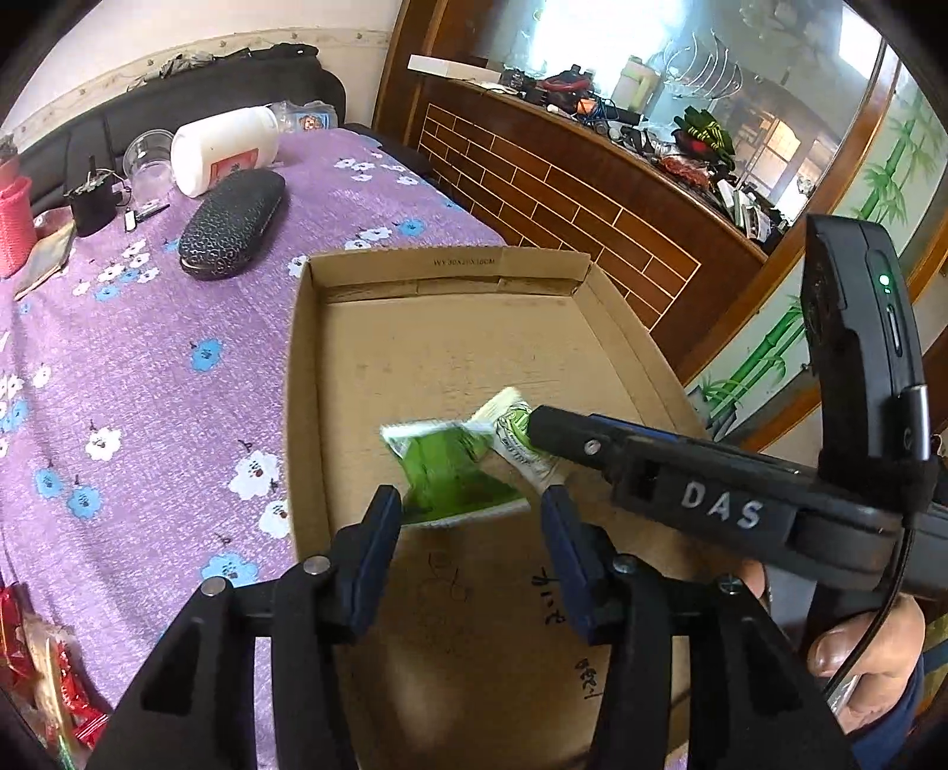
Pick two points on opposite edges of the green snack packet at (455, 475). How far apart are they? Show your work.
Physical size ≈ 3.9 cm
Edge pixels: (446, 421), (463, 516)
Apparent size = √((463 − 446)² + (516 − 421)²) = 97 px
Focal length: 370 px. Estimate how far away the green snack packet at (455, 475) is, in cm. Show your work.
Depth = focal length × physical size / apparent size = 370 × 3.9 / 97 = 14.9 cm
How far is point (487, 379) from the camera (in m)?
0.216
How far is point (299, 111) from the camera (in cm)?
72.4
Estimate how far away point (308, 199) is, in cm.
28.4
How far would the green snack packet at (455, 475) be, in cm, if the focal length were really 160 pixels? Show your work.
Depth = focal length × physical size / apparent size = 160 × 3.9 / 97 = 6.4 cm
